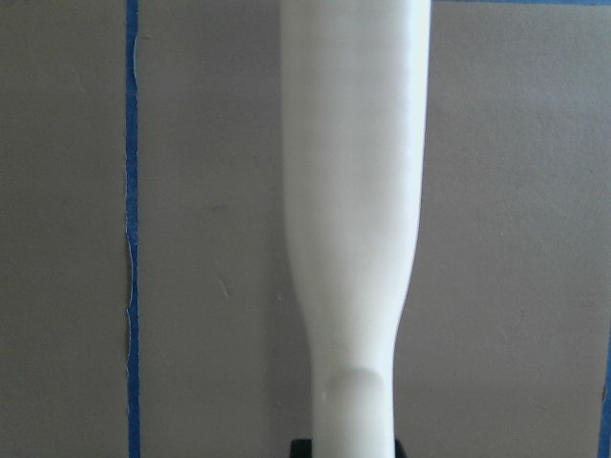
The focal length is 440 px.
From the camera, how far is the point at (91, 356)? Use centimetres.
37.5 centimetres

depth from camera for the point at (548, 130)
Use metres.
0.355 metres

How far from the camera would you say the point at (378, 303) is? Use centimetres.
13.5 centimetres

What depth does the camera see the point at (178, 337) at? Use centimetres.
37.4 centimetres

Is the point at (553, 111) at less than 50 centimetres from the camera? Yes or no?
yes

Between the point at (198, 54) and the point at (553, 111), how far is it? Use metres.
0.287 metres

